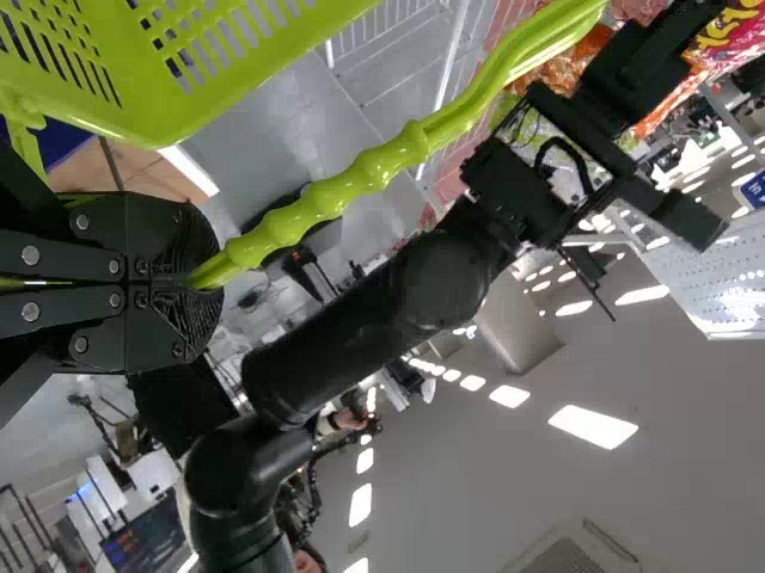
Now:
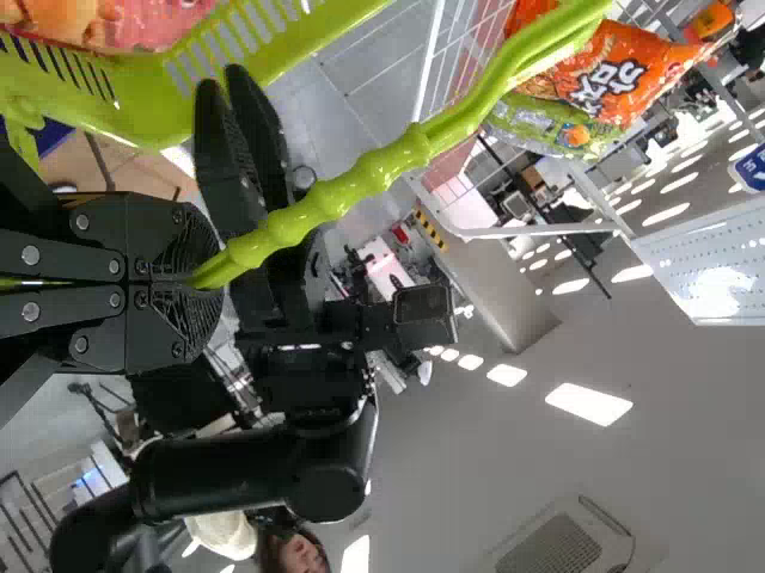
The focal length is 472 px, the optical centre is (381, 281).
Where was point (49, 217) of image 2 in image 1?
on the gripper
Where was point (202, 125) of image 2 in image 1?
moved
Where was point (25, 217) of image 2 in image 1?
on the gripper
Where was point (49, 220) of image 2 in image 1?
on the gripper
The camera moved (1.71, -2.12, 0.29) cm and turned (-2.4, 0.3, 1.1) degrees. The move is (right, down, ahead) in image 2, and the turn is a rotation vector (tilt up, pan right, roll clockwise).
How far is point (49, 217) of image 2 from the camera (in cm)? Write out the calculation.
In image 1: it moves with the camera, so can't triangulate
Depth ≈ 12.9 cm
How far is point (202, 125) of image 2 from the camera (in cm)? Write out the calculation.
In image 1: it moved, so can't triangulate
Depth ≈ 21.0 cm
